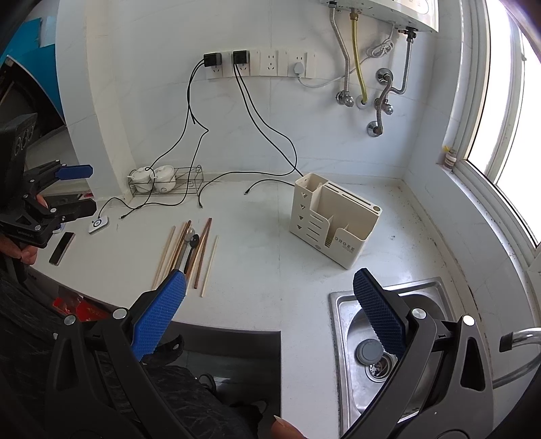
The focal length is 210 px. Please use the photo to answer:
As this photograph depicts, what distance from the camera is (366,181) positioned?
805 millimetres

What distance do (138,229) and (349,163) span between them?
2.661ft

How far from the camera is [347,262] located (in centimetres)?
48.7

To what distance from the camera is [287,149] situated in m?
0.73

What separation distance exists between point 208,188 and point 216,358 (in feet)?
3.06

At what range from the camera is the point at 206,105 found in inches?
24.25

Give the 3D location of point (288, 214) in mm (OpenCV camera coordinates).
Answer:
(62, 4, 665)

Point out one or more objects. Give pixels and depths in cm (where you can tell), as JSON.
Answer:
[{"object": "chopsticks", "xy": [195, 258], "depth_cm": 52.6}, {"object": "holder", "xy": [333, 220], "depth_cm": 51.3}, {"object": "phone", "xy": [62, 248]}]

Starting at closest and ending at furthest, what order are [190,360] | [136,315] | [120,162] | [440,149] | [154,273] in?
[136,315]
[154,273]
[440,149]
[120,162]
[190,360]

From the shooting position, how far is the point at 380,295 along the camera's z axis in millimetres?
82

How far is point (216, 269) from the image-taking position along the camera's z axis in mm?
506

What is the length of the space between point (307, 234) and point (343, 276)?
0.487 feet

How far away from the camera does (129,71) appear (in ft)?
1.59

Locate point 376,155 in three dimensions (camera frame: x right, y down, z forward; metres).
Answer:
(0.429, -0.231, 0.725)

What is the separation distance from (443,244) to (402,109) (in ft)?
1.66

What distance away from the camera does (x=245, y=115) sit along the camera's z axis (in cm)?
64.7

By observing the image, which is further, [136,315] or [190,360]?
[190,360]

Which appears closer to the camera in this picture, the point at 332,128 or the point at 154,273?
the point at 154,273
